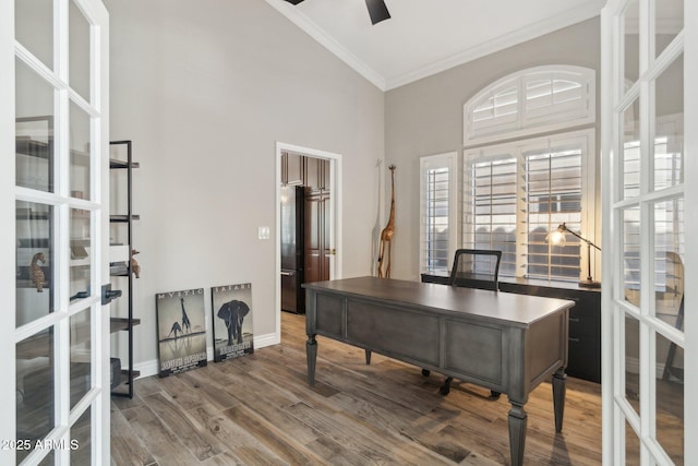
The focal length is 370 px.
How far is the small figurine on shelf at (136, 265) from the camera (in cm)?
280.7
